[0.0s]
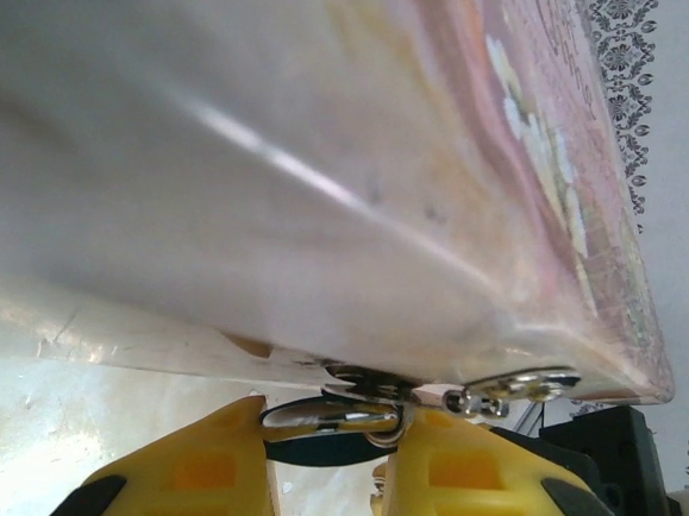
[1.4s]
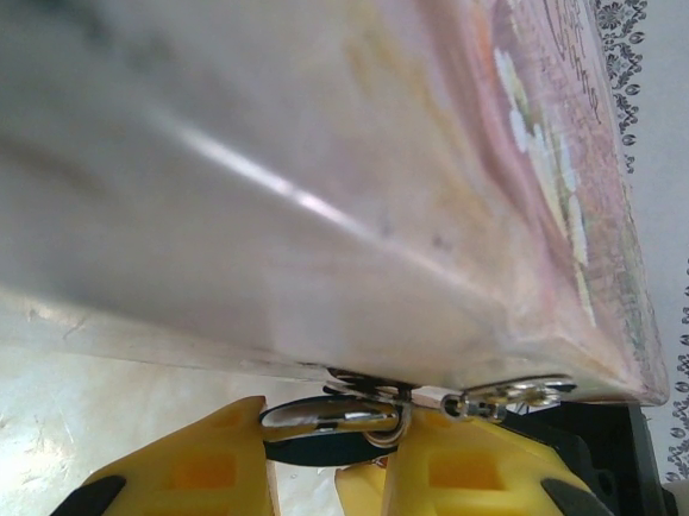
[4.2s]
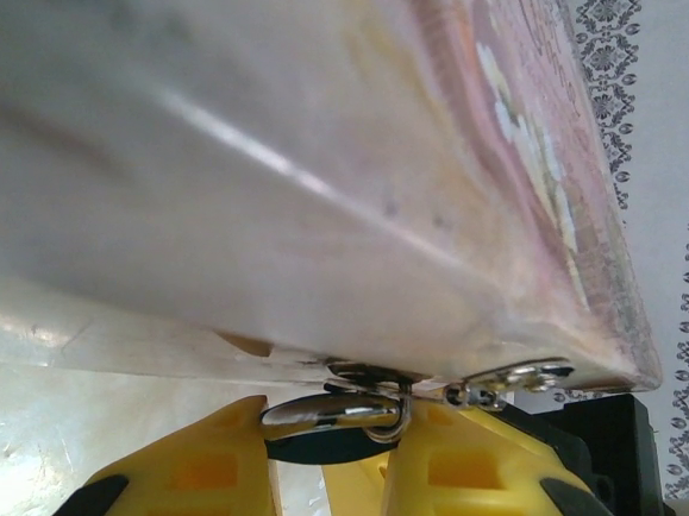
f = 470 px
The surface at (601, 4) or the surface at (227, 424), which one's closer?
surface at (227, 424)
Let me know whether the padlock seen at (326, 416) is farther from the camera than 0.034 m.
yes
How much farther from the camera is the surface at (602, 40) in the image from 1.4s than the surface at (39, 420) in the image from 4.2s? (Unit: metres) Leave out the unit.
0.450
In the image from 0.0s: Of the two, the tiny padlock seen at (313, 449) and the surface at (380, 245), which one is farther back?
tiny padlock seen at (313, 449)
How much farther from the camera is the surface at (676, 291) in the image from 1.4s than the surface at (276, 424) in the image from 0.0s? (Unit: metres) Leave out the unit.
0.495
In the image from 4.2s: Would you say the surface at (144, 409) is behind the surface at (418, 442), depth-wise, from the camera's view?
yes
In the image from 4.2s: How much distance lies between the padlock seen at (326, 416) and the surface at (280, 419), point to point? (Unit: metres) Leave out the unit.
0.008
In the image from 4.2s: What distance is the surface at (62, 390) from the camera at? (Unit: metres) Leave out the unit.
0.137
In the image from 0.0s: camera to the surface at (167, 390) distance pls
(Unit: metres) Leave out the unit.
0.163
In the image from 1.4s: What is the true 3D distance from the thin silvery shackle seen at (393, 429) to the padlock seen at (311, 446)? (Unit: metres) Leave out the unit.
0.014
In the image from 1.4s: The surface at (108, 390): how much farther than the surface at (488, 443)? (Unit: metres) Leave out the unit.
0.072
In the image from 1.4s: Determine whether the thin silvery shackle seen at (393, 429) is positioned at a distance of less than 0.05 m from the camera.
no
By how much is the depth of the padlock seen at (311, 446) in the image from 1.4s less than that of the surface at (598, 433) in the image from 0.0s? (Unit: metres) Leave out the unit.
0.102
